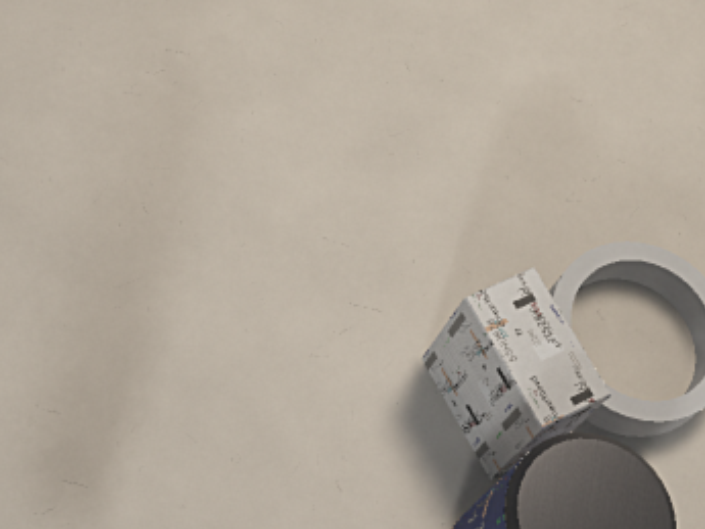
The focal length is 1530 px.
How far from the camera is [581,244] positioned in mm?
811

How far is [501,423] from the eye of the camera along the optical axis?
709mm

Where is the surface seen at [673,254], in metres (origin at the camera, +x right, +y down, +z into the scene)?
(0.165, -0.005, 0.792)

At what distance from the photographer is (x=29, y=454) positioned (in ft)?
2.304

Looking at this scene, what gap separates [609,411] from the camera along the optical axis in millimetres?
750

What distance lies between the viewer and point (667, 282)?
2.614 ft

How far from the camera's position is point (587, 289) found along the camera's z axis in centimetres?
80.0

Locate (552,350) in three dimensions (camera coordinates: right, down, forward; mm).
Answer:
(90, 39, 692)

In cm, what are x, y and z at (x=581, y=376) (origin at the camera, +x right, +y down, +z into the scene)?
(10.3, 5.0, 68.9)

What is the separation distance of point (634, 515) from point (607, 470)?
21 millimetres

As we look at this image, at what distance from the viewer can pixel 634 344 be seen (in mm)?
793

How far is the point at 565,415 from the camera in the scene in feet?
2.230

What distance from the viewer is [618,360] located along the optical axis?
2.581ft
